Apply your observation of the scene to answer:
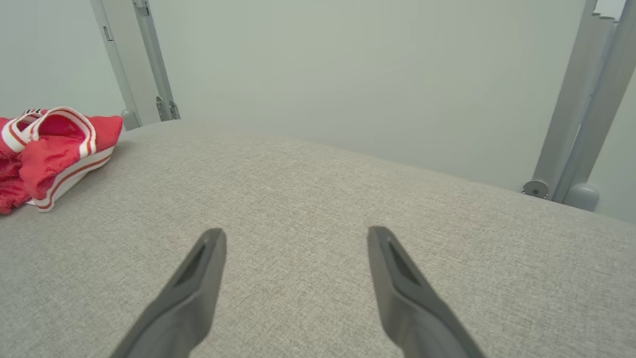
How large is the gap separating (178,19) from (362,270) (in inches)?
36.05

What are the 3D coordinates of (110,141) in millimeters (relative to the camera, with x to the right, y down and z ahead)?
(-241, -44, 397)

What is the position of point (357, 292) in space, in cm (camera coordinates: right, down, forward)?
(2.3, 6.8, 21.0)

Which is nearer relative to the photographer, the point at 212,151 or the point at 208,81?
the point at 212,151

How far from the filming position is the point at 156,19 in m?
0.96

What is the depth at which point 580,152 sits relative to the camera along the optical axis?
54.3cm

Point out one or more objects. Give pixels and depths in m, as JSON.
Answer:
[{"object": "garment", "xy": [16, 160], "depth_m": 0.329}]

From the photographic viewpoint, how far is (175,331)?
0.226 ft

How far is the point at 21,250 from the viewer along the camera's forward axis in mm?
264

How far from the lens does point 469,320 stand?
0.19 m

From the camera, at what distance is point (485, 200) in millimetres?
308

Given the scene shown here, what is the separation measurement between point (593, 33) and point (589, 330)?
437mm

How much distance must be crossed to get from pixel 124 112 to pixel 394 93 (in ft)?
2.50

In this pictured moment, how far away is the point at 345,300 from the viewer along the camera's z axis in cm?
20.5

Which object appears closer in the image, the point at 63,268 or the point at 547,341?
the point at 547,341

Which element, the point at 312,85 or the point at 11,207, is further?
the point at 312,85

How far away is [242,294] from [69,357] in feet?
0.34

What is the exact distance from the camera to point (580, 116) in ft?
1.72
